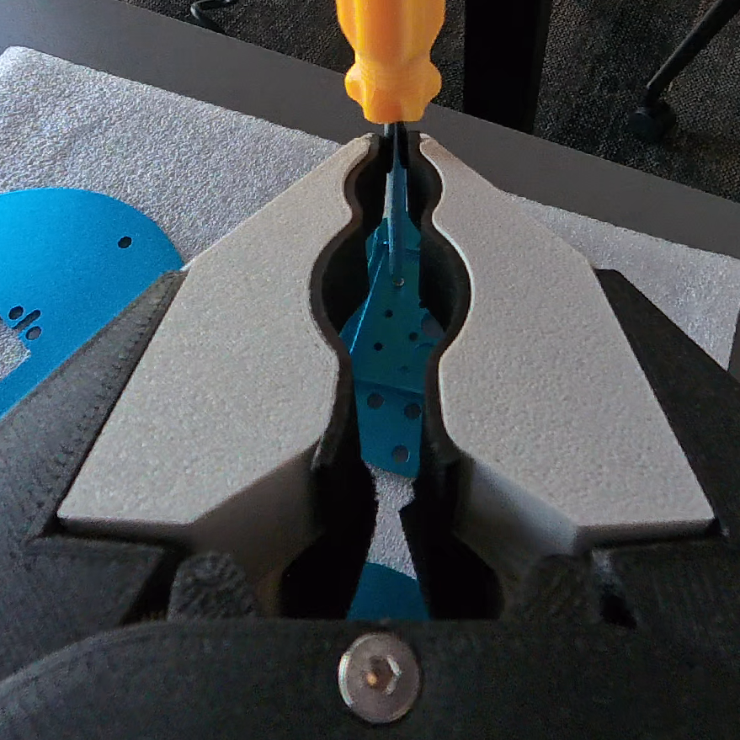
Which would the camera see as farther away: the surface at (16, 27) or the surface at (561, 556)?
surface at (16, 27)
is the surface at (77, 481) further away than 40 millimeters from cam
True or false?
true
Determine whether the surface at (218, 278) is positioned farther from the camera than the surface at (325, 467). True or false?
true
What distance is there between the surface at (16, 27) and the surface at (325, 467) (mm)? Digits only.
284
Can you tell how far the surface at (128, 574) is from the camera (mm)? Digits only.
68
